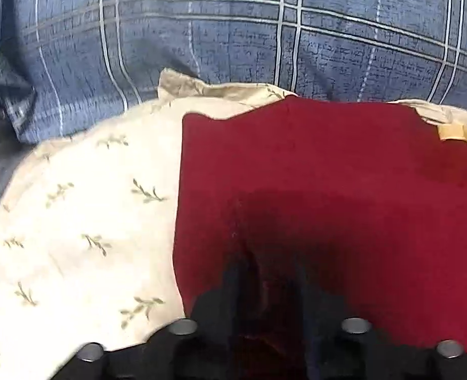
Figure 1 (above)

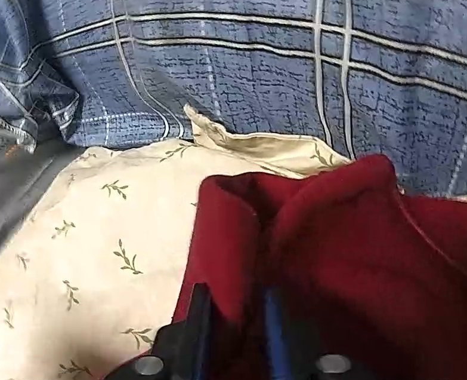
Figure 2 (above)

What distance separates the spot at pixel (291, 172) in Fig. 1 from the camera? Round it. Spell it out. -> seventeen centimetres
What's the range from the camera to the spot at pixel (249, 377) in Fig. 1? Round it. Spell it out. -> twelve centimetres
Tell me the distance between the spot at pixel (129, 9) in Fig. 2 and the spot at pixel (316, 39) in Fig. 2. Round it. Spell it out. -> fourteen centimetres
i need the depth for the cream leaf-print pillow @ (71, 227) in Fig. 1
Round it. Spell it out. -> eighteen centimetres
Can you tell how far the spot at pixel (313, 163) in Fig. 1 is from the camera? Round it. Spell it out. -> eighteen centimetres
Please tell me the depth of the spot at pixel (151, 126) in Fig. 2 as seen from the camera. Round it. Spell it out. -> thirty-two centimetres
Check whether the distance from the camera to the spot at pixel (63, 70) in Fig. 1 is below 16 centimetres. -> no
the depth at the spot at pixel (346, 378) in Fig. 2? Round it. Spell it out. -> seven centimetres
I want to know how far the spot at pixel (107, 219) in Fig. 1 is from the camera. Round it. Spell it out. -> eighteen centimetres
